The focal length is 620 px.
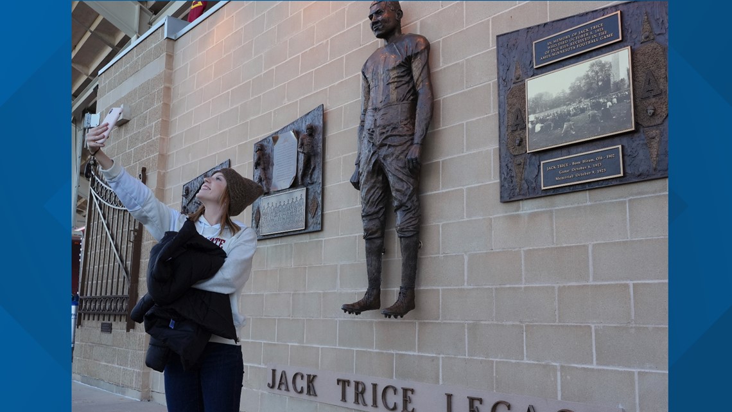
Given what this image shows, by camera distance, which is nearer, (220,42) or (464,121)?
(464,121)

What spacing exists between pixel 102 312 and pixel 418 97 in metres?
5.24

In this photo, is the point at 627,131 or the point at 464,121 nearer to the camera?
the point at 627,131

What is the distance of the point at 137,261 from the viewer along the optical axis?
6.70m

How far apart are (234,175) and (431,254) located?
1.58 metres

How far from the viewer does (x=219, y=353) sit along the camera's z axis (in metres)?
2.05

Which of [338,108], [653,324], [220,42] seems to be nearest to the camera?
[653,324]

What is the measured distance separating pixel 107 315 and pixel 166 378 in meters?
5.62

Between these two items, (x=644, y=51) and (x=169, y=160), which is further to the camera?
(x=169, y=160)

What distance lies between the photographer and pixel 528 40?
3.25m

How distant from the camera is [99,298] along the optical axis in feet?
24.0

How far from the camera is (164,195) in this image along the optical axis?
6.61 meters

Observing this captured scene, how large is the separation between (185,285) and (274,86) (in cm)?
350

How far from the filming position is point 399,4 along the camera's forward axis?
3941 mm

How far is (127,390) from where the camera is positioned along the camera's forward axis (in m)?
6.39

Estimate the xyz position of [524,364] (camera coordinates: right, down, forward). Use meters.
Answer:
(0.78, 0.78, 3.04)

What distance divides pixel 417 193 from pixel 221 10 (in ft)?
11.7

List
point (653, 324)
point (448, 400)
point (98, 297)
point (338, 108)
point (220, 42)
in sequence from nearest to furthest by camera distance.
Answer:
point (653, 324) → point (448, 400) → point (338, 108) → point (220, 42) → point (98, 297)

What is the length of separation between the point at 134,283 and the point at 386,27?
4.31 metres

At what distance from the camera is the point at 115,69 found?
27.0ft

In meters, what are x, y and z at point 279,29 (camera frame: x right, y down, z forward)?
(-0.74, -1.51, 5.27)

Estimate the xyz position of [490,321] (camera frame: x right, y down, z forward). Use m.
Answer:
(0.65, 0.60, 3.22)

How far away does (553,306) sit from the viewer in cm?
296
